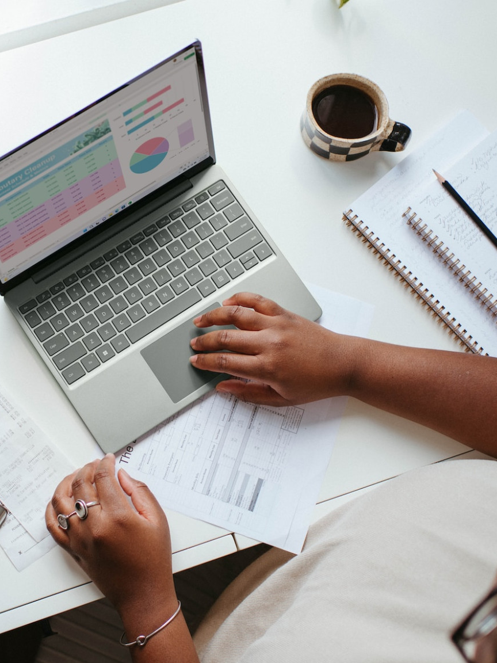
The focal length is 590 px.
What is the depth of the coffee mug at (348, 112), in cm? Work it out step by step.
Edge pixels: (300, 129), (411, 129)
True size ≈ 16.1 cm
Size in pixels = 411 − 300 = 111 px
Depth = focal length × true size / size in pixels = 590 × 16.1 / 111 = 85.6 cm
